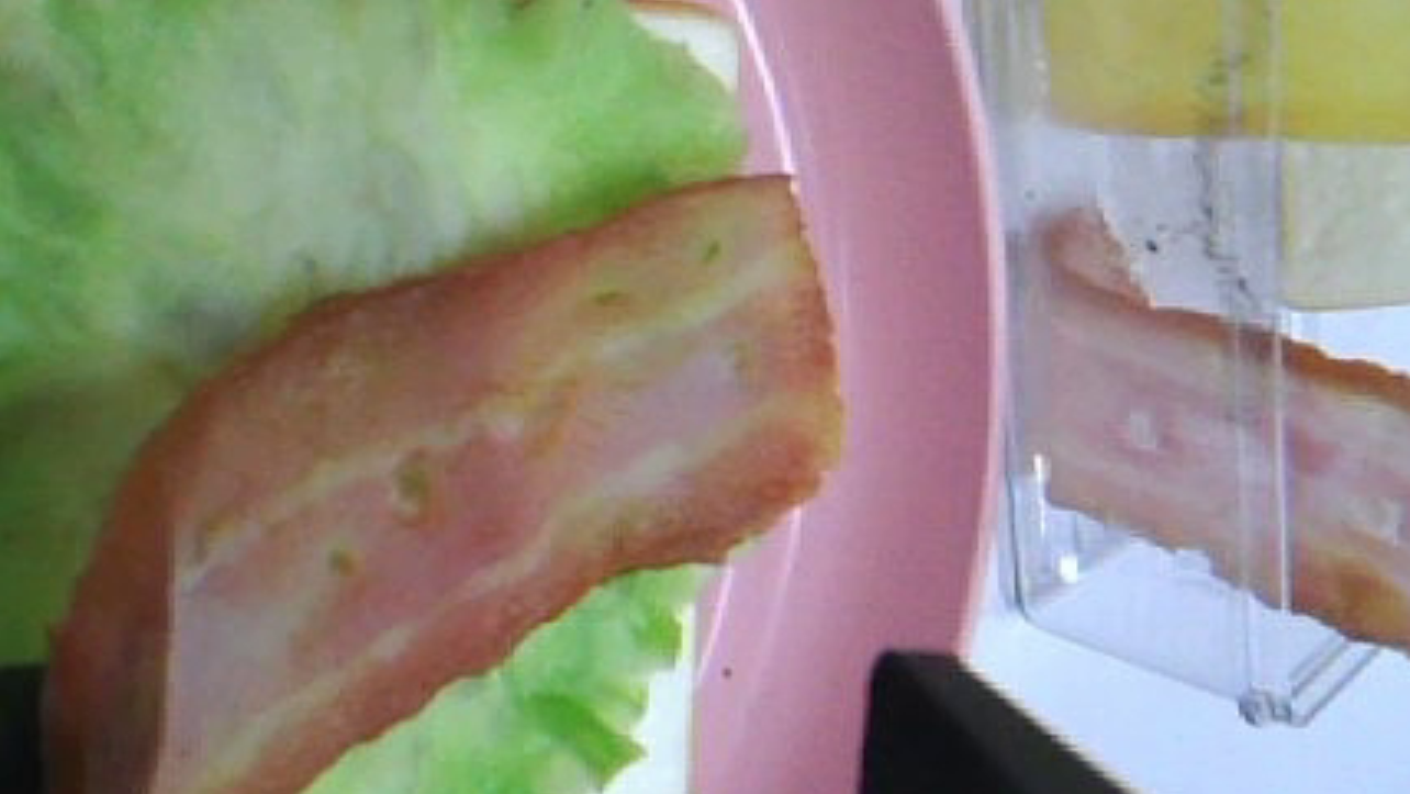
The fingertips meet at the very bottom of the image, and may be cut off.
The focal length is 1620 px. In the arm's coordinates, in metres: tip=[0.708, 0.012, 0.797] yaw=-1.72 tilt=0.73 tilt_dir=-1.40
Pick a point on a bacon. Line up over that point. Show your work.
Bacon: pixel (443, 499)
Where the gripper would land: (220, 654)
Error right in the image ≈ 0.028 m
Error up in the image ≈ 0.009 m
Image right, in the arm's axes = (cos(yaw), sin(yaw)) = (cos(-1.72), sin(-1.72)) = (-0.149, -0.989)
Image up, in the arm's axes = (-sin(yaw), cos(yaw)) = (0.989, -0.149)
Move = error right × image right + error up × image up = 0.028 × (-0.149, -0.989) + 0.009 × (0.989, -0.149) = (0.005, -0.029) m
Goal = tip + move = (0.708, 0.012) + (0.005, -0.029) = (0.713, -0.017) m
Distance to move = √(0.005² + (-0.029)²) = 0.029 m
Lined up to begin with (within 0.02 m)? 0.029 ≥ 0.02, so no
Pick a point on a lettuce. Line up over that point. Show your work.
Lettuce: pixel (245, 123)
Where the gripper would land: (220, 654)
Error right in the image ≈ 0.010 m
Error up in the image ≈ 0.046 m
Image right, in the arm's axes = (cos(yaw), sin(yaw)) = (cos(-1.72), sin(-1.72)) = (-0.149, -0.989)
Image up, in the arm's axes = (-sin(yaw), cos(yaw)) = (0.989, -0.149)
Move = error right × image right + error up × image up = 0.010 × (-0.149, -0.989) + 0.046 × (0.989, -0.149) = (0.044, -0.017) m
Goal = tip + move = (0.708, 0.012) + (0.044, -0.017) = (0.752, -0.005) m
Distance to move = √(0.044² + (-0.017)²) = 0.047 m
Lined up to begin with (within 0.02 m)? 0.047 ≥ 0.02, so no
